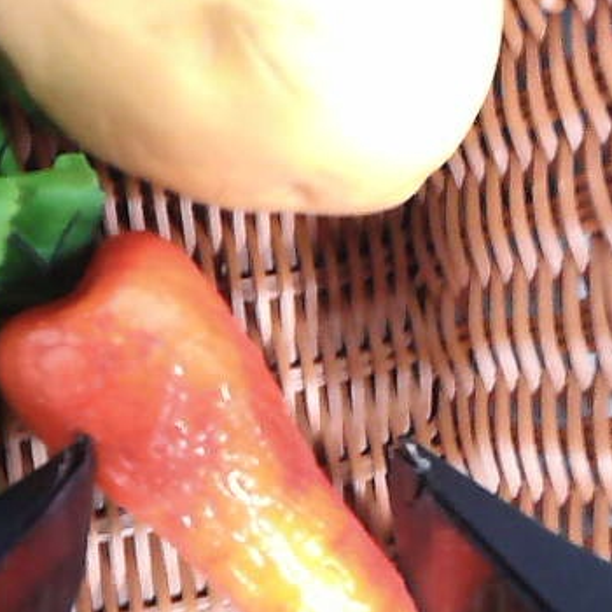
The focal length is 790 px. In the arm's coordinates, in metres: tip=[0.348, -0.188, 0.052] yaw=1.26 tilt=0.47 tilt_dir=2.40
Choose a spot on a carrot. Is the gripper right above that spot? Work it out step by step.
Carrot: at (215, 464)
Where the gripper would land: (209, 444)
Gap right in the image: about -0.006 m
Gap up in the image: about 0.001 m
Image right, in the arm's axes = (cos(yaw), sin(yaw)) = (cos(1.26), sin(1.26)) = (0.306, 0.952)
Image up, in the arm's axes = (-sin(yaw), cos(yaw)) = (-0.952, 0.306)
Move = gap right * image right + gap up * image up = -0.006 * (0.306, 0.952) + 0.001 * (-0.952, 0.306) = (-0.003, -0.005) m
Goal = tip + move = (0.348, -0.188) + (-0.003, -0.005) = (0.345, -0.193) m
Length of the move = sqrt((-0.003)^2 + (-0.005)^2) = 0.006 m
Lined up (within 0.02 m)? 0.006 < 0.02, so yes
